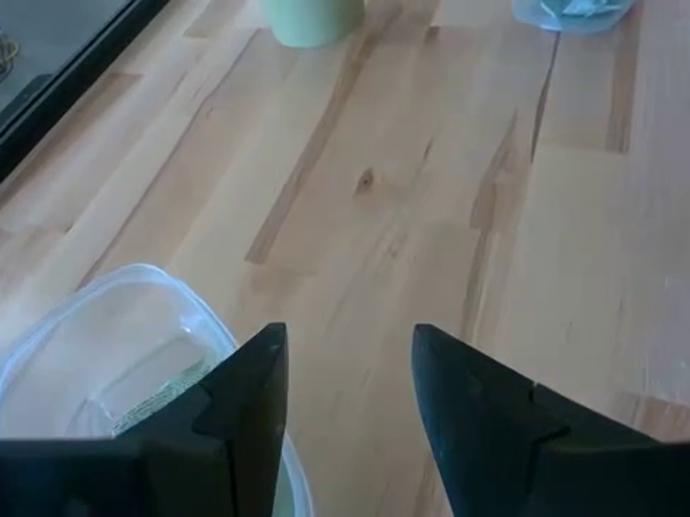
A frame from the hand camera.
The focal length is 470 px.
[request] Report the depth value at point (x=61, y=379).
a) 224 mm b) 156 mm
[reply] a) 224 mm
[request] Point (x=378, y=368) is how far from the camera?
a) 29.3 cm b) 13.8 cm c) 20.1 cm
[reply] c) 20.1 cm
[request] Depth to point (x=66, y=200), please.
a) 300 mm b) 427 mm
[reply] a) 300 mm
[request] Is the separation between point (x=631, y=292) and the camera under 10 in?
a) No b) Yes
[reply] b) Yes
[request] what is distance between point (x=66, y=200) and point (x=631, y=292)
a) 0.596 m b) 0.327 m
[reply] b) 0.327 m
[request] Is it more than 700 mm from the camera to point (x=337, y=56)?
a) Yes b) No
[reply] b) No
